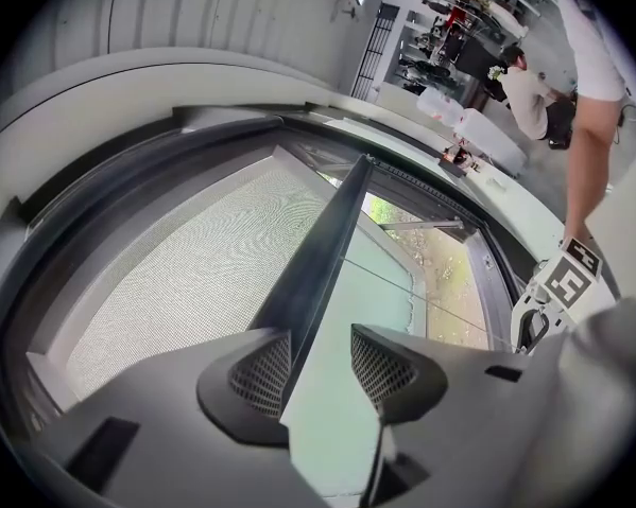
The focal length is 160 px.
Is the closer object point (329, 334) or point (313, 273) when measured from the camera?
point (313, 273)

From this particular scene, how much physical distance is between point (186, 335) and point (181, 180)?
0.28 m

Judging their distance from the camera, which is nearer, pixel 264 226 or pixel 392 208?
pixel 264 226

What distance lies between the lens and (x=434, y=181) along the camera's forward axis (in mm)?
401

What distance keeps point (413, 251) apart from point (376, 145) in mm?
436

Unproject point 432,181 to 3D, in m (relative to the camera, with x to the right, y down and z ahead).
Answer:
(0.352, -0.221, 0.402)

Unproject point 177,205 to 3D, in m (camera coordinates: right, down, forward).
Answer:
(-0.293, -0.100, 0.265)

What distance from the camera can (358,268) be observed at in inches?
18.71

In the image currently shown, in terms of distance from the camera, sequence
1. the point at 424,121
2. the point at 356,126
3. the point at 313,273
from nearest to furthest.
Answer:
the point at 313,273 → the point at 356,126 → the point at 424,121

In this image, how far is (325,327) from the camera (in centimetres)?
33.9

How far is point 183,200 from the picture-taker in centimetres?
27.3

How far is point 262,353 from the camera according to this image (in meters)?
0.08

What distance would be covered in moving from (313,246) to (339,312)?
0.894ft

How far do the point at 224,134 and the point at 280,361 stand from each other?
0.44 meters

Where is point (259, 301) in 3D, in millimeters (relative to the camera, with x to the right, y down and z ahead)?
(-112, 92, 292)

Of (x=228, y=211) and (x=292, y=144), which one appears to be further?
(x=292, y=144)

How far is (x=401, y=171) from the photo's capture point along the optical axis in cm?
41.0

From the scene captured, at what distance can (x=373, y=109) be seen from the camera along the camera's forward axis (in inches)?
79.23

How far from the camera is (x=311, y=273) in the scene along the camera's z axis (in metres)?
0.14

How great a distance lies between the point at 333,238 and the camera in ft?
0.53

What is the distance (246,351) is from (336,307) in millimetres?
326

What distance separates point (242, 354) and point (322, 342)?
0.954ft

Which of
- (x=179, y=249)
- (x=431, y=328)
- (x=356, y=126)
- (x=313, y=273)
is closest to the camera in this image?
(x=313, y=273)
